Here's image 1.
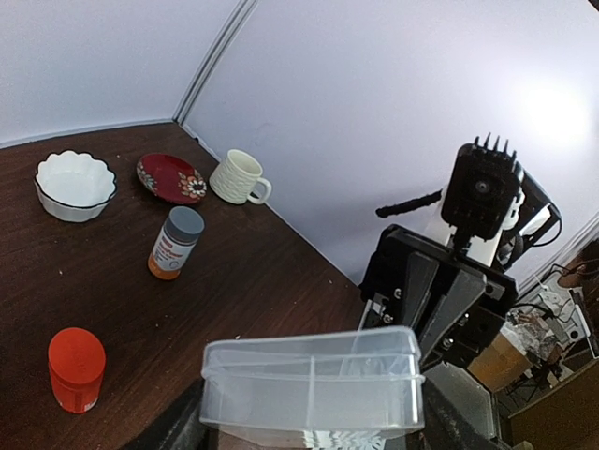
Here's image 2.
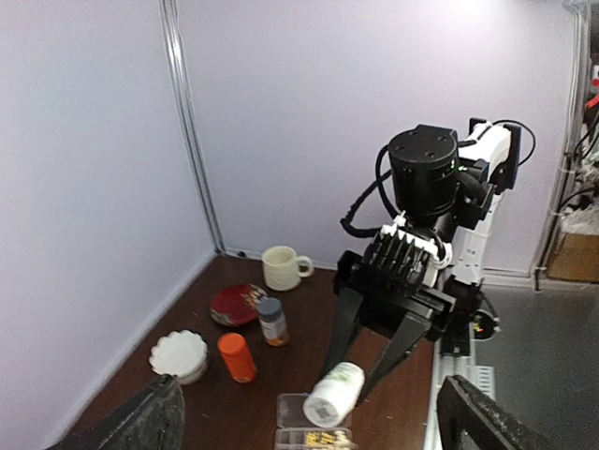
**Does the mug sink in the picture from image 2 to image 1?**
No

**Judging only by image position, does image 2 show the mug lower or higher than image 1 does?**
Lower

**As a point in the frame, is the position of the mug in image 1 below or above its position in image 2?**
Above

